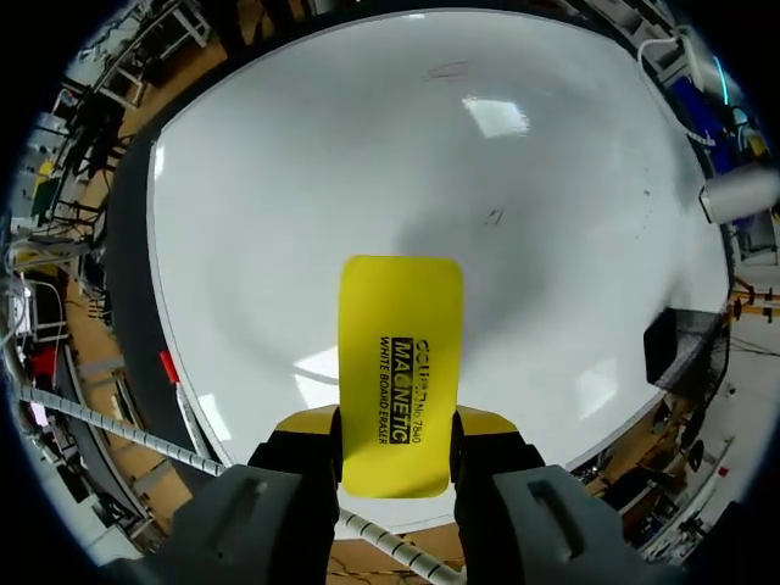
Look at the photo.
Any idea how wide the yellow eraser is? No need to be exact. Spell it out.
forty-four millimetres
